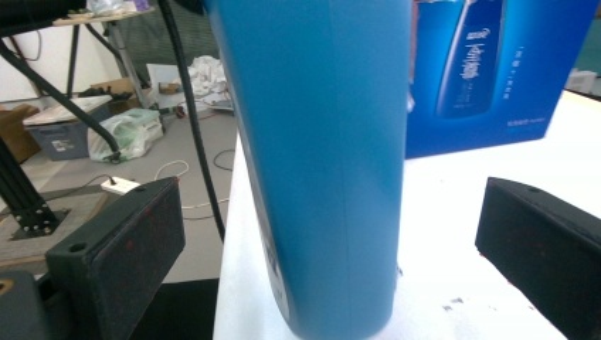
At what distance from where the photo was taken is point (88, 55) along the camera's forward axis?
12.279 feet

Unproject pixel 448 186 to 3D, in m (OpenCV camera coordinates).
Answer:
(0.132, 0.015, 0.274)

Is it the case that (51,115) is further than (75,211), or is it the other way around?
(51,115)

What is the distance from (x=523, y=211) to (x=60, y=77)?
180.73 inches

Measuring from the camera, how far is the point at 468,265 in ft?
0.657

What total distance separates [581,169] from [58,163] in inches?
137.55

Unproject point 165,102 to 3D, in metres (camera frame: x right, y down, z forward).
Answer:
(-1.576, -0.783, 3.587)

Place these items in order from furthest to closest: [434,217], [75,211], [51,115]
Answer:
[51,115], [75,211], [434,217]

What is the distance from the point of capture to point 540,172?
0.906ft

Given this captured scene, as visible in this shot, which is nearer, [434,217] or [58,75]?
[434,217]

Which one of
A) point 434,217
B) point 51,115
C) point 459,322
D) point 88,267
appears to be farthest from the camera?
point 51,115

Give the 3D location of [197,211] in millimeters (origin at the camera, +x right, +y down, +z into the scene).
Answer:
(-579, 238, 1740)

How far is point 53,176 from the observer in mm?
2530

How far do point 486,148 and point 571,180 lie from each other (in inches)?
3.00

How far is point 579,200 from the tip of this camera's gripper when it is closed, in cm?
24.6

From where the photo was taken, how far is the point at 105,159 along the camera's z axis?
2.715 metres

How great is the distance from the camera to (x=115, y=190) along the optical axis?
212.7 centimetres

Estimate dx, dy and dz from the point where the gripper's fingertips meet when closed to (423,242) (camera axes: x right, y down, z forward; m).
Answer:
(0.080, 0.046, 0.109)

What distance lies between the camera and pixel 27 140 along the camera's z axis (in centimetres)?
294.0

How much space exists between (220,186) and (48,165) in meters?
2.160

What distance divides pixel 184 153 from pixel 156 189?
2528 mm

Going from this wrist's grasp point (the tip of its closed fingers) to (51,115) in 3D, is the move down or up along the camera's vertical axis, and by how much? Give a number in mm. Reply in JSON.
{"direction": "up", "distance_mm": 510}

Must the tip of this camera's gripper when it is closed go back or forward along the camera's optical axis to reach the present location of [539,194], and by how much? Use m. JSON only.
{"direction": "back", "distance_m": 0.034}

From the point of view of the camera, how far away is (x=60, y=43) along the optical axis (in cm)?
337.3

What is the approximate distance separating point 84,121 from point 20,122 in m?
0.883

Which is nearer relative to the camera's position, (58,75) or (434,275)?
(434,275)

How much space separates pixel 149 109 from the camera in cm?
318.2
